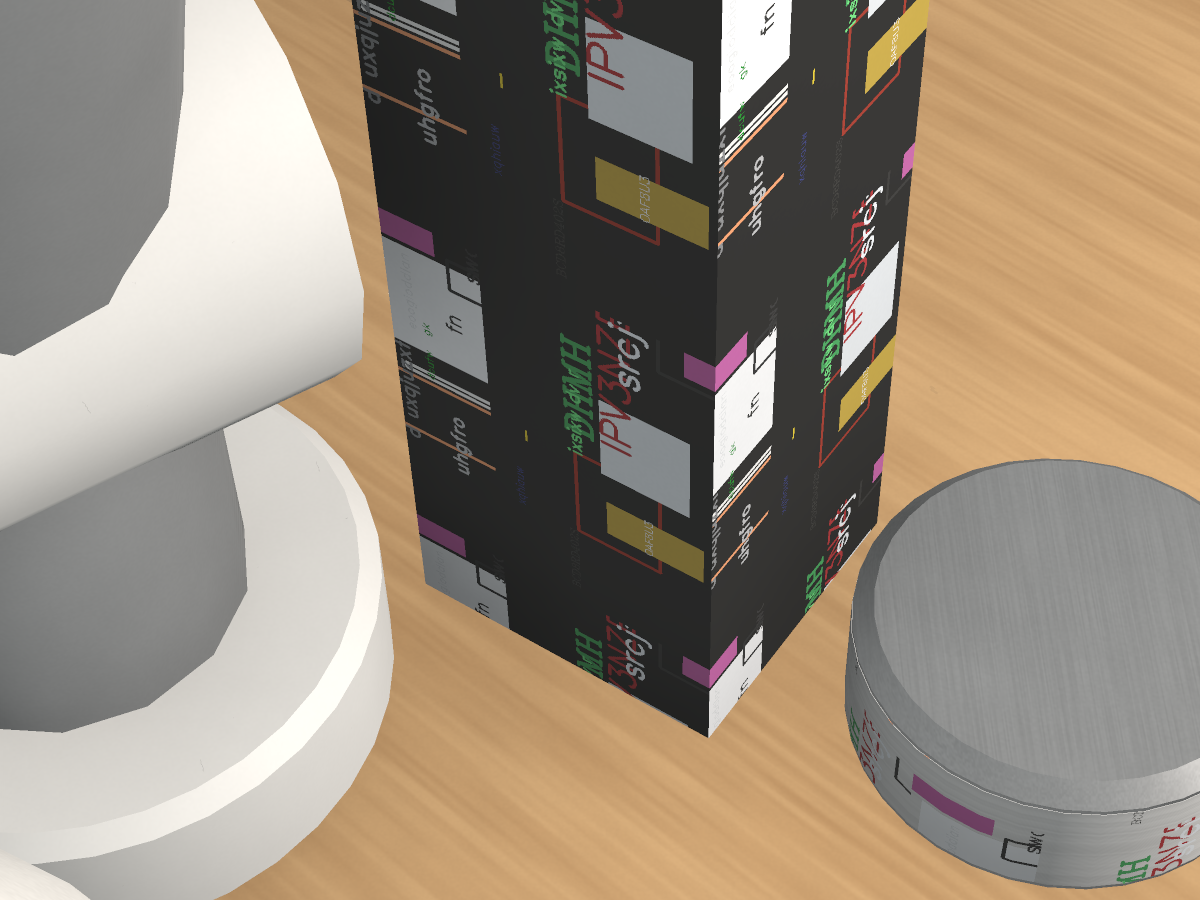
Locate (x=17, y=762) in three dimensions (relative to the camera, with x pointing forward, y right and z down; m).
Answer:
(0.443, -0.108, 0.058)

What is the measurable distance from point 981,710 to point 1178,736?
0.118ft

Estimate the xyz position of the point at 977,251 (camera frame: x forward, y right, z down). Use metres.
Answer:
(0.576, 0.091, -0.048)

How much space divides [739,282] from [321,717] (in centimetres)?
12.3

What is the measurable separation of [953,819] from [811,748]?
0.132 ft

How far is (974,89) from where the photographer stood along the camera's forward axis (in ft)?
2.017

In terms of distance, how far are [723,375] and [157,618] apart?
11.5cm

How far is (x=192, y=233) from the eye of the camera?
0.372 metres

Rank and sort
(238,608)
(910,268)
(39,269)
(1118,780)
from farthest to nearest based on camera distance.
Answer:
(910,268) > (238,608) > (1118,780) > (39,269)

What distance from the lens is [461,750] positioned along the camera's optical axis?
485 mm

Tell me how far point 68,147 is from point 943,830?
8.80 inches

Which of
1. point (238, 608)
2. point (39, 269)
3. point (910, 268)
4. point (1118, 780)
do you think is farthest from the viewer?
point (910, 268)

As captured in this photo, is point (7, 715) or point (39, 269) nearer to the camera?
point (39, 269)

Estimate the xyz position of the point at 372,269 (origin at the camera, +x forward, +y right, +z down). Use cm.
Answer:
(57.7, -5.5, -4.3)

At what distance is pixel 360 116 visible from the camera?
2.013 feet

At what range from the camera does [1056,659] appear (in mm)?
453

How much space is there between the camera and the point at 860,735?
47.0 cm

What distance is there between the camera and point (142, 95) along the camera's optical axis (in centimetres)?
32.9

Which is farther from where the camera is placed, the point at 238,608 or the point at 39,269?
the point at 238,608

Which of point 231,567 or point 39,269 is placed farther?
point 231,567

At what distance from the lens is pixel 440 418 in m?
0.464

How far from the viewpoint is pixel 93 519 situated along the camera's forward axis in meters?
0.409

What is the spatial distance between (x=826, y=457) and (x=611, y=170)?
4.25 inches
